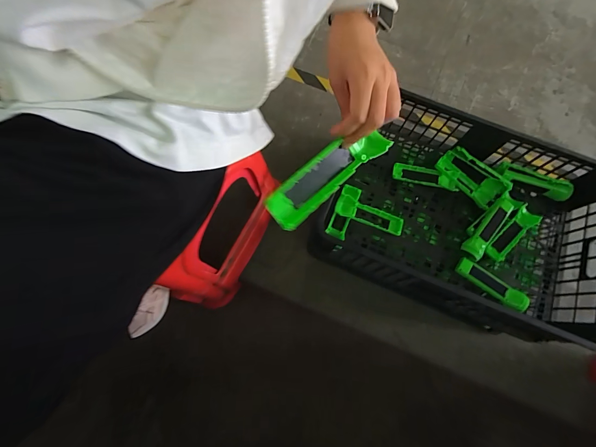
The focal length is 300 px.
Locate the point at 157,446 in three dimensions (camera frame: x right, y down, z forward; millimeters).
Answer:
(-347, 550, 743)

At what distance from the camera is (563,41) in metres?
1.073

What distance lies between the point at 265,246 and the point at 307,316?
0.760ft

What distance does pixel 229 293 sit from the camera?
795 millimetres

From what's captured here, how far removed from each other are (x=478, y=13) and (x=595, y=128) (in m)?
0.548

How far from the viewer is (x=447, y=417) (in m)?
0.766

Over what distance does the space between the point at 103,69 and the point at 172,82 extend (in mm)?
45

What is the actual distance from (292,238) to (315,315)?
22.8 cm

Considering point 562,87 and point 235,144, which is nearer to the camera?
point 235,144

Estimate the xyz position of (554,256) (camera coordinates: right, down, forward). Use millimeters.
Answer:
(629, 81, 738)

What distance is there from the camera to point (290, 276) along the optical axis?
2.851 feet

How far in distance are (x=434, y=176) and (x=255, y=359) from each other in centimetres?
68.3

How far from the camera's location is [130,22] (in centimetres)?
19.1

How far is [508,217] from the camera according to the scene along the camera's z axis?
0.742 m

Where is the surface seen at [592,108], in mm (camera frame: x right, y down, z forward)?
(985, -385, 1007)

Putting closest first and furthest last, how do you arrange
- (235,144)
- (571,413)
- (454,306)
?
(235,144) → (454,306) → (571,413)

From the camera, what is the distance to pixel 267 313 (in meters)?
0.867

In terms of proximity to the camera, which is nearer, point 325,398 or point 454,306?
point 454,306

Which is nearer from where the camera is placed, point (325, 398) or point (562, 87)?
point (325, 398)

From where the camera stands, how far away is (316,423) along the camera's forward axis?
2.577 ft

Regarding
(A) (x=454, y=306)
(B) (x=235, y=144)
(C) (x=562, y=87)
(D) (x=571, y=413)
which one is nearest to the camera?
(B) (x=235, y=144)

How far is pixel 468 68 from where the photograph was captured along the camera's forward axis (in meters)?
1.007

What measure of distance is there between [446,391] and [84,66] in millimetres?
961
